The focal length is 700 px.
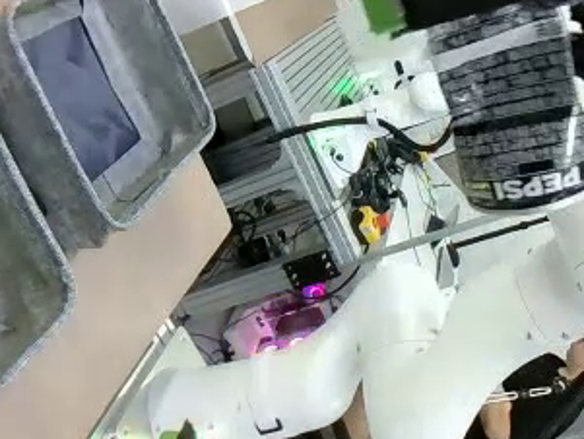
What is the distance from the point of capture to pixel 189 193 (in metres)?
0.888

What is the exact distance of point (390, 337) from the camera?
0.776 metres

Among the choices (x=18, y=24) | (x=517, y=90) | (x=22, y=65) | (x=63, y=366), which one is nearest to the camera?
(x=517, y=90)

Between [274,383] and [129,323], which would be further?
[274,383]

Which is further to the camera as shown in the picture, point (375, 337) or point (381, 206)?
point (381, 206)

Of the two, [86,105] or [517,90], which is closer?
[517,90]

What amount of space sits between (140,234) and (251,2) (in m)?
1.198

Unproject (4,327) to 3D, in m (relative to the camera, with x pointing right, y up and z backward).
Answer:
(-0.227, -0.081, -0.520)

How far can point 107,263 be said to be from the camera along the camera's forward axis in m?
0.697

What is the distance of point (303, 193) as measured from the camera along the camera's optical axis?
1.858m

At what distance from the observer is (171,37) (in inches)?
30.92

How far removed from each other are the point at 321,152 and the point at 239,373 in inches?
42.37

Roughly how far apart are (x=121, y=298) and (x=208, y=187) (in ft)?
0.907

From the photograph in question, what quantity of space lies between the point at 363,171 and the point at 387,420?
1.360m

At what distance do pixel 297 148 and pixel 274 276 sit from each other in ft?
1.330

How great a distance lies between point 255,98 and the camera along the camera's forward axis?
1.841m

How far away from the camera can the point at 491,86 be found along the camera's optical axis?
0.657ft

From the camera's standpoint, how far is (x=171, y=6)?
1689 millimetres

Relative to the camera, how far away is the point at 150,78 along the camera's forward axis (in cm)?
81.4

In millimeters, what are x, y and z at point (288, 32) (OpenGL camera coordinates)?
(-18, 552, -2035)

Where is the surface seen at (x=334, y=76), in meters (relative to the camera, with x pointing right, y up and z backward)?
(0.137, 0.476, -2.318)

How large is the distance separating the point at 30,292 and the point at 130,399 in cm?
39.3

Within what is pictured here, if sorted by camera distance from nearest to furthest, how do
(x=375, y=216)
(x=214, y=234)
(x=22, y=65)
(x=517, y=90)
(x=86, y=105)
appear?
(x=517, y=90) → (x=22, y=65) → (x=86, y=105) → (x=214, y=234) → (x=375, y=216)
